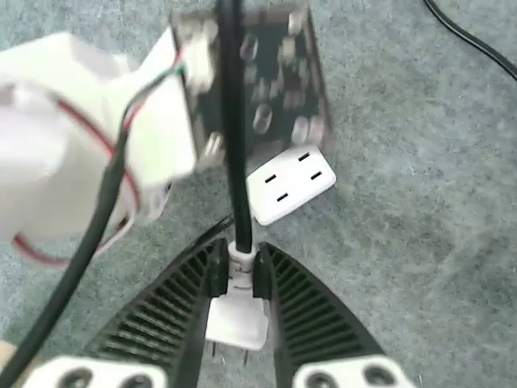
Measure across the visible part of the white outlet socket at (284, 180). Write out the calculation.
Physical size ≈ 3.0 cm
Edge pixels: (271, 159), (301, 205)
Size in pixels = sqrt((301 - 271)^2 + (205 - 159)^2) = 55 px
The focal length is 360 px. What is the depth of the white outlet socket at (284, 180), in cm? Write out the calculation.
Depth = focal length * physical size / size in pixels = 360 * 3.0 / 55 = 19.6 cm
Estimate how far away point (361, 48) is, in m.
0.219
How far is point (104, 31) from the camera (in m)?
0.228
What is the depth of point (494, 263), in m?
0.207
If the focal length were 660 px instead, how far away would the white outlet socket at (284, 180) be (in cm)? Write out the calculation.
Depth = focal length * physical size / size in pixels = 660 * 3.0 / 55 = 36.0 cm
